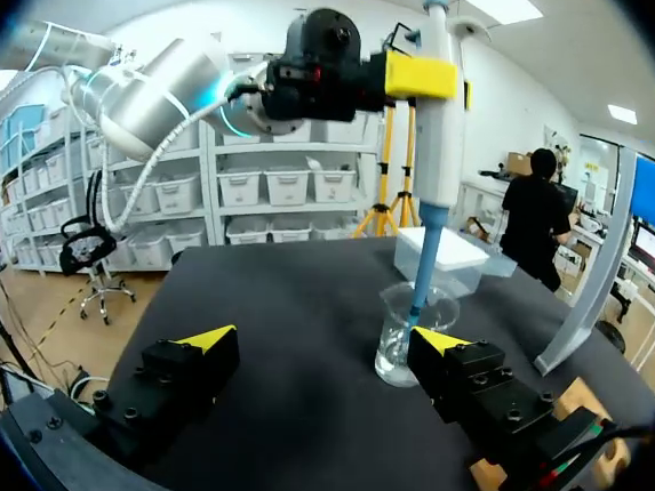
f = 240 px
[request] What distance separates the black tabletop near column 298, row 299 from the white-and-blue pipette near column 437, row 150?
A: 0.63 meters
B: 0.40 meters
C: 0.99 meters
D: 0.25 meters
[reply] D
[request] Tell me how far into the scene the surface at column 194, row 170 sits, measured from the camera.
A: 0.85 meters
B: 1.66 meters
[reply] B
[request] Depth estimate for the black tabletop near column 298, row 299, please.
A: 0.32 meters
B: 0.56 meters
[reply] A
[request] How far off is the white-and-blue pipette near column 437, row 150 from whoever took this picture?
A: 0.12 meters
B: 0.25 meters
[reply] A
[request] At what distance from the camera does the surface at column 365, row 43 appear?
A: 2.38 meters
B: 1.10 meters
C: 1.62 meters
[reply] C
